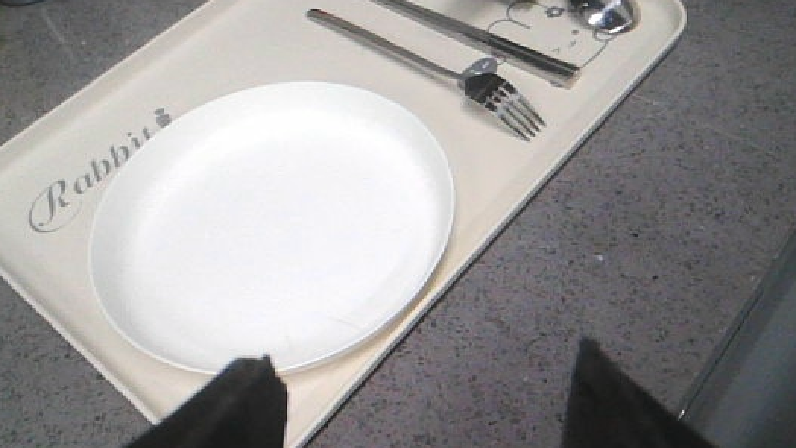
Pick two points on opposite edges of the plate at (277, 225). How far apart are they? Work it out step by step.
Actual size ≈ 18.1 cm
Edge pixels: (93, 227), (450, 227)
Size in the image = 450 − 93 = 357 px
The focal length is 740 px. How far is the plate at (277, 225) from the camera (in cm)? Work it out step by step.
Depth = focal length × actual size ÷ size in the image = 740 × 18.1 ÷ 357 = 37.5 cm
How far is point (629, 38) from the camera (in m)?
0.452
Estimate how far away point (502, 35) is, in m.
0.466
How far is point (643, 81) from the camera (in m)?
0.432
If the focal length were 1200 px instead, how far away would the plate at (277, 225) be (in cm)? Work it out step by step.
Depth = focal length × actual size ÷ size in the image = 1200 × 18.1 ÷ 357 = 60.8 cm
